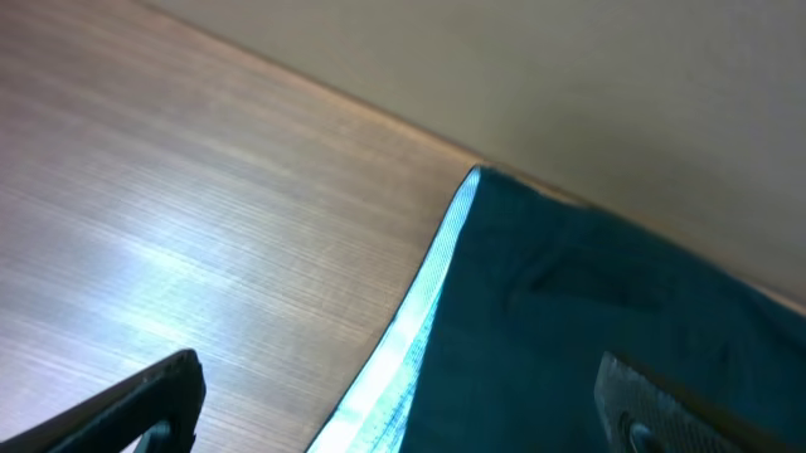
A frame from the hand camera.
the dark green garment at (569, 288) L-R distance from jaws:
Right by 13.3 cm.
